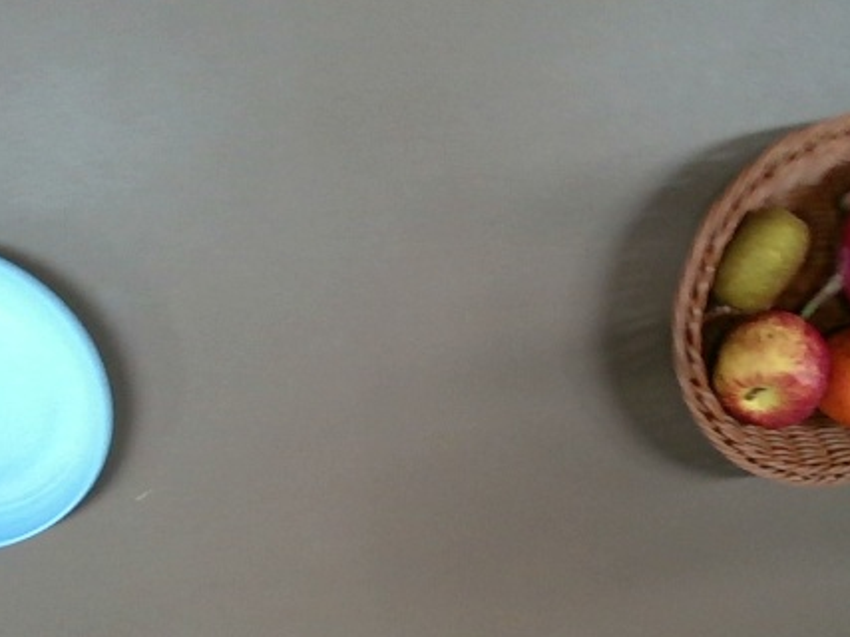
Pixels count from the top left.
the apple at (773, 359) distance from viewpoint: 48.3 cm
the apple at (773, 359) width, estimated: 7.1 cm
